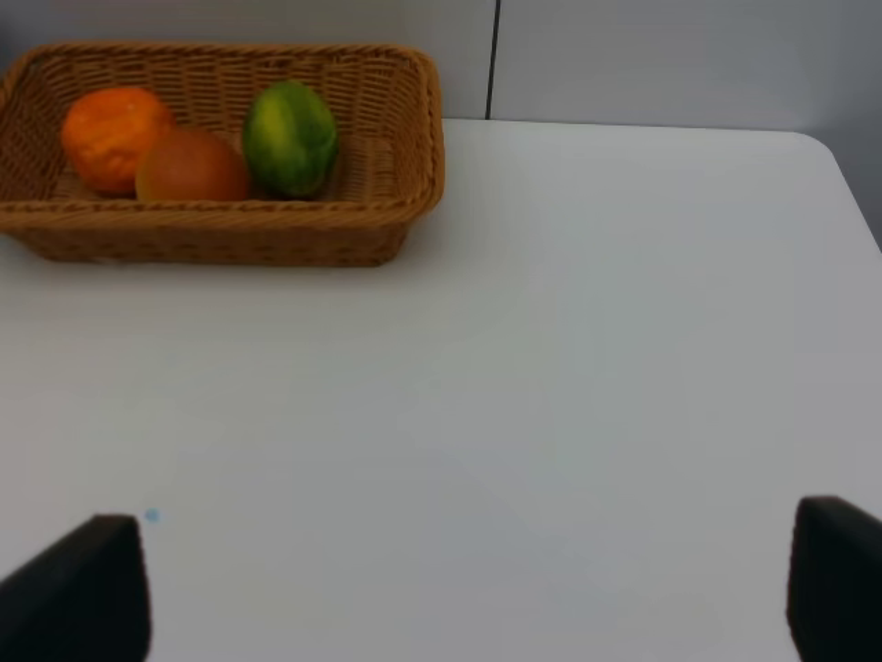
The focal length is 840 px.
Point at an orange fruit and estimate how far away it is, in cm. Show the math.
Position in the image: (112, 127)
Endpoints: (83, 180), (139, 88)
Span in pixels = √((139 − 83)² + (180 − 88)²) = 108 px
Actual span ≈ 7.0 cm
Depth = focal length × actual span ÷ span in pixels = 840 × 7.0 ÷ 108 = 54.4 cm
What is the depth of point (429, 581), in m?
0.400
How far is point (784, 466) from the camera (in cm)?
45.2
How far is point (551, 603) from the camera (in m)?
0.395
